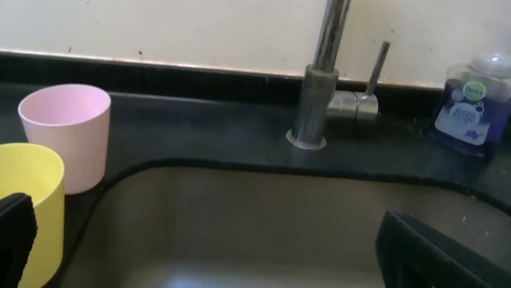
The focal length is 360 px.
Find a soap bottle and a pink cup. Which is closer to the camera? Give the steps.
Soap bottle: at (484, 92), depth ≈ 39.3 cm
Pink cup: at (64, 110), depth ≈ 32.9 cm
Depths: 32.9 < 39.3
Answer: pink cup
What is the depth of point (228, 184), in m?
0.380
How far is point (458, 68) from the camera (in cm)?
42.5
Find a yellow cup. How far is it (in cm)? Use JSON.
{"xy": [11, 168], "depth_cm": 25.9}
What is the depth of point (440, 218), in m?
0.380
